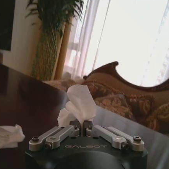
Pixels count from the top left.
pixel (128, 56) distance from viewpoint (feet):
7.2
further back: pixel (126, 5) or pixel (125, 99):
pixel (126, 5)
distance from pixel (126, 92) to pixel (50, 122) (feet):
4.4
depth reading for pixel (40, 9) (feet):
6.2
